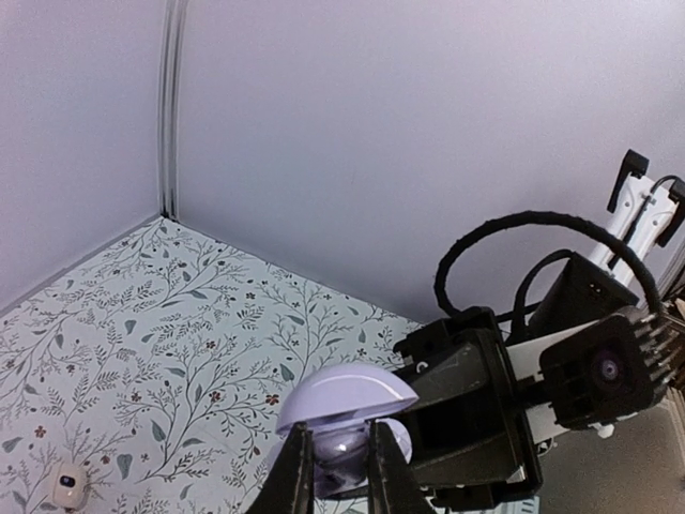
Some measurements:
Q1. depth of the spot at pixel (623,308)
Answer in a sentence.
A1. Relative to the camera, the spot at pixel (623,308) sits at a depth of 3.8 inches.

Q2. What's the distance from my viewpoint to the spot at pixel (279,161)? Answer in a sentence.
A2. The distance between the camera and the spot at pixel (279,161) comes out to 25.8 inches.

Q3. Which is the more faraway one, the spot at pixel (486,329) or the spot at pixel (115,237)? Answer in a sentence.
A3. Of the spot at pixel (486,329) and the spot at pixel (115,237), the more distant from the viewpoint is the spot at pixel (115,237).

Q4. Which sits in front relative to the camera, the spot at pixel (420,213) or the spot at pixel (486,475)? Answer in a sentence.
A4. Between the spot at pixel (420,213) and the spot at pixel (486,475), the one closer to the camera is the spot at pixel (486,475).

